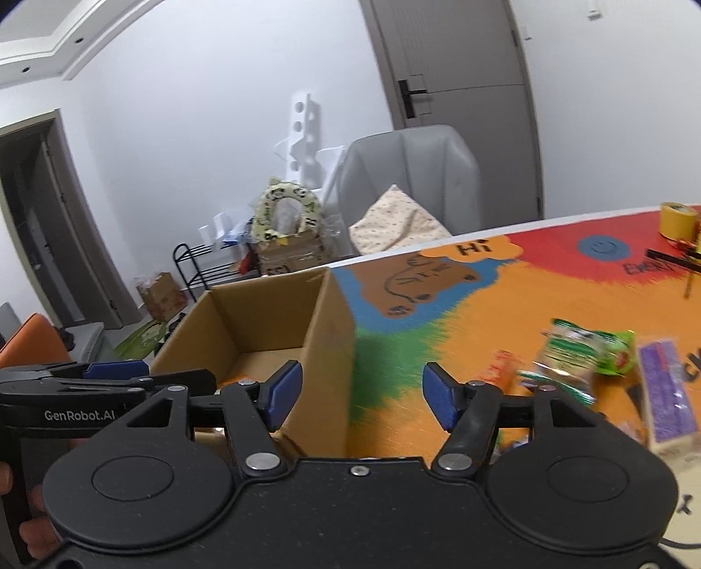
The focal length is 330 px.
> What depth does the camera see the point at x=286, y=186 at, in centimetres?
about 163 cm
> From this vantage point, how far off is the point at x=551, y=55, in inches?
about 44 in
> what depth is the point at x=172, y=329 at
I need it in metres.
about 2.03 m
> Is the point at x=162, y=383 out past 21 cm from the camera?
no
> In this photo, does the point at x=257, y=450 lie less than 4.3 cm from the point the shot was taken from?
no
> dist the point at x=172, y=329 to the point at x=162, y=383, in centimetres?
about 224 cm
